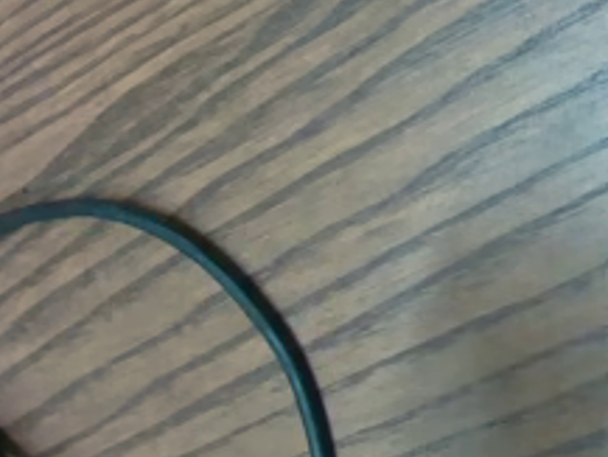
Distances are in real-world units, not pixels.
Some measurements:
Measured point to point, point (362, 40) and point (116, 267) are 7.8 cm apart.
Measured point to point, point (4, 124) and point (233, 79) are 6.5 cm apart.
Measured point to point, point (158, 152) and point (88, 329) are 4.5 cm apart.
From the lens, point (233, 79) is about 19.4 cm away.
